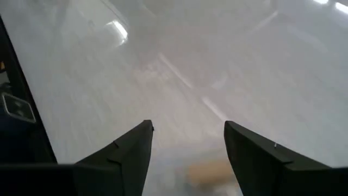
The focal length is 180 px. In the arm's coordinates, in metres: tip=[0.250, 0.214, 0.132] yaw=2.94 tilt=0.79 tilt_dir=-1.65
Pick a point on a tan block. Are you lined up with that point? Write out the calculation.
Tan block: at (209, 173)
Spot straight below the gripper: (194, 154)
Gap right in the picture ≈ 0.018 m
Gap up in the picture ≈ -0.025 m
Picture right, in the arm's axes = (cos(yaw), sin(yaw)) = (cos(2.94), sin(2.94)) = (-0.980, 0.200)
Picture up, in the arm's axes = (-sin(yaw), cos(yaw)) = (-0.200, -0.980)
Move = gap right · picture right + gap up · picture up = 0.018 · (-0.980, 0.200) + (-0.025) · (-0.200, -0.980) = (-0.013, 0.028) m
Goal = tip + move = (0.250, 0.214) + (-0.013, 0.028) = (0.237, 0.242) m
Length of the move = √((-0.013)² + 0.028²) = 0.031 m
Lined up (within 0.02 m)? 0.031 ≥ 0.02, so no
